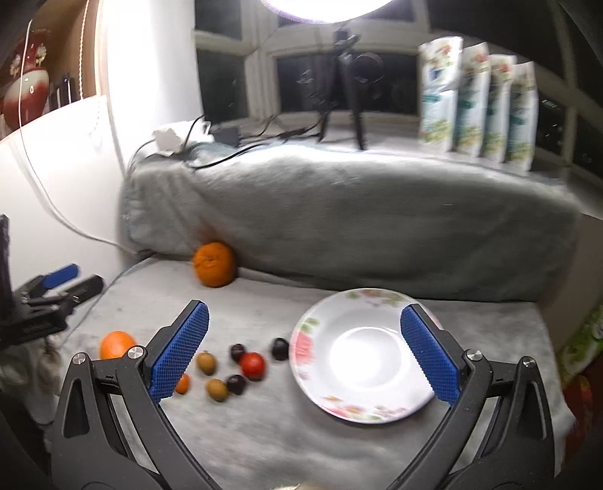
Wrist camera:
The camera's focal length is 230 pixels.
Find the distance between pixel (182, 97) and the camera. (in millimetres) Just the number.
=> 493
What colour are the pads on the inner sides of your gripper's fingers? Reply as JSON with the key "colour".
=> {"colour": "blue"}
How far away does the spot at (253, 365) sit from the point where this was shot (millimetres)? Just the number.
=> 229
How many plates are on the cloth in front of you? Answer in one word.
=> One
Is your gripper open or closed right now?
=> Your gripper is open.
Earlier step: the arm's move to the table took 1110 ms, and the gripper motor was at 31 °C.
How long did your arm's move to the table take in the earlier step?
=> 1110 ms
